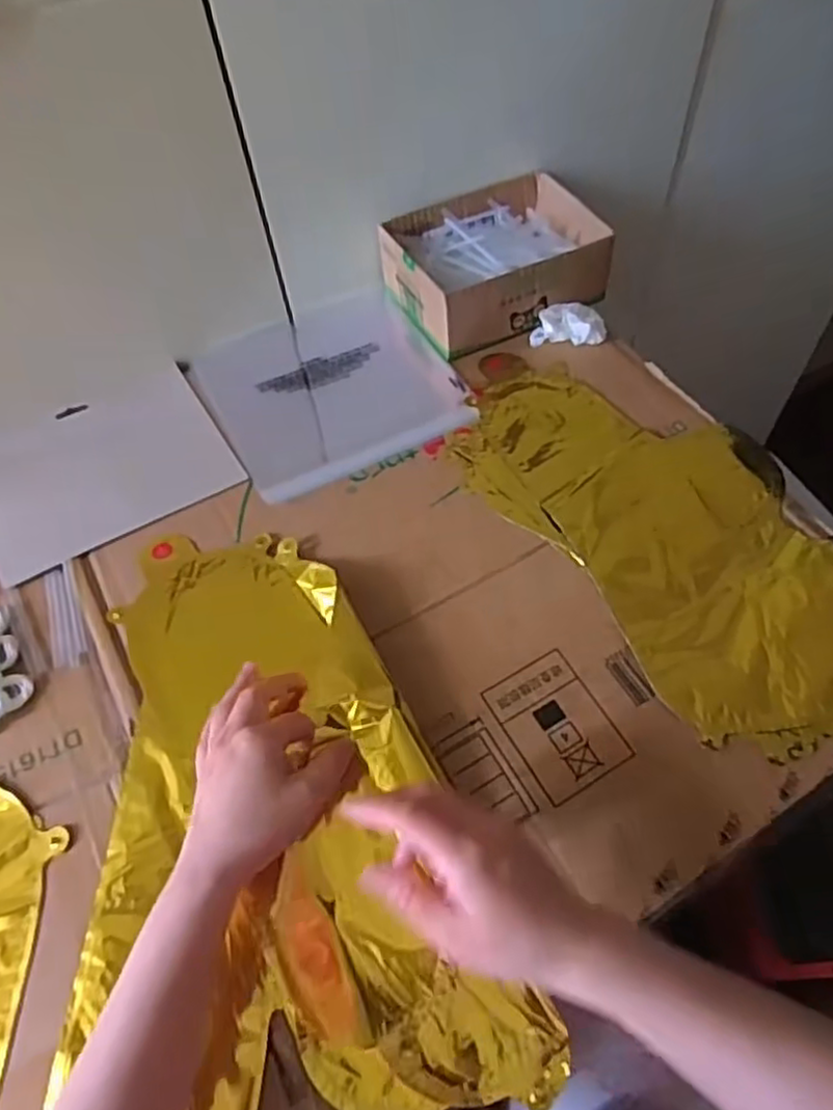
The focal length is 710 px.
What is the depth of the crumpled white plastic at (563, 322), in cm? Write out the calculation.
Opposite edges: (528, 337), (607, 335)
Actual size ≈ 7.3 cm
Size in the image = √((607 - 528)² + (337 - 335)²) = 79 px
Depth = focal length · actual size / size in the image = 710 · 7.3 / 79 = 65.6 cm
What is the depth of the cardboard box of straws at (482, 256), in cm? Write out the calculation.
Opposite edges: (393, 300), (605, 223)
Actual size ≈ 21.2 cm
Size in the image = √((605 - 393)² + (300 - 223)²) = 226 px
Depth = focal length · actual size / size in the image = 710 · 21.2 / 226 = 66.6 cm
